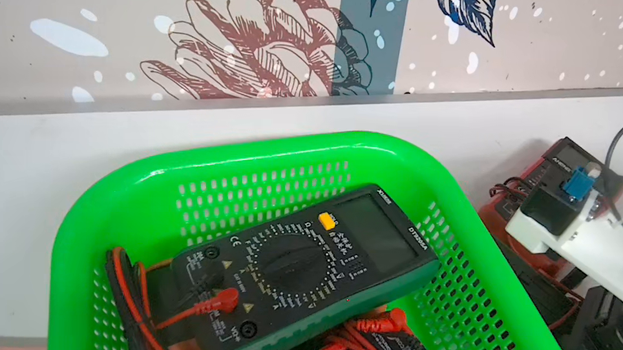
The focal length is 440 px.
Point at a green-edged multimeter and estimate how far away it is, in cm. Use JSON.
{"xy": [313, 267], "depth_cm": 28.4}
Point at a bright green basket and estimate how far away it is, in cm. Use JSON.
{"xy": [176, 199], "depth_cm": 30.5}
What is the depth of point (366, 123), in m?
0.508
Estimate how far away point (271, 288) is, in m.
0.265
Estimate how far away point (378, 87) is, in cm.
58.1
